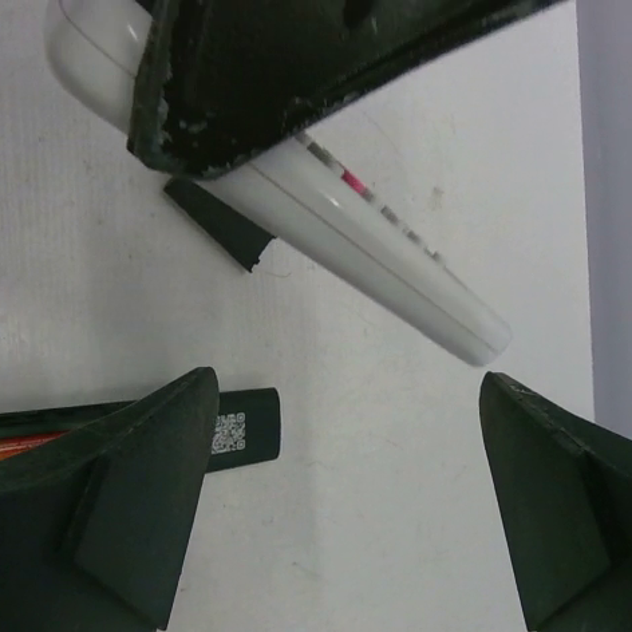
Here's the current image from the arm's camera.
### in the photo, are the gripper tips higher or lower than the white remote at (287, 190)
lower

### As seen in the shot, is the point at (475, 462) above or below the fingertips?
below

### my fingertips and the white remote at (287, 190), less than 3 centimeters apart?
no

